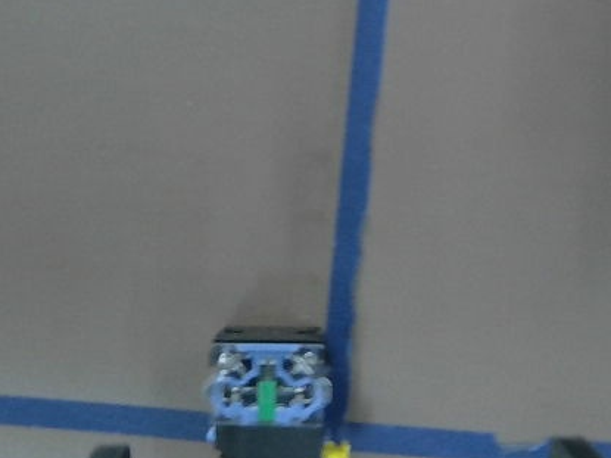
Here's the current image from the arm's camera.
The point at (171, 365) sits 22.4 centimeters from the camera.
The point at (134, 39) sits 21.8 centimeters from the camera.
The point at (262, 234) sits 22.1 centimeters from the camera.
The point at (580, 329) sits 22.4 centimeters from the camera.
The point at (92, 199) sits 22.0 centimeters from the camera.
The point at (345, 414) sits 22.5 centimeters from the camera.
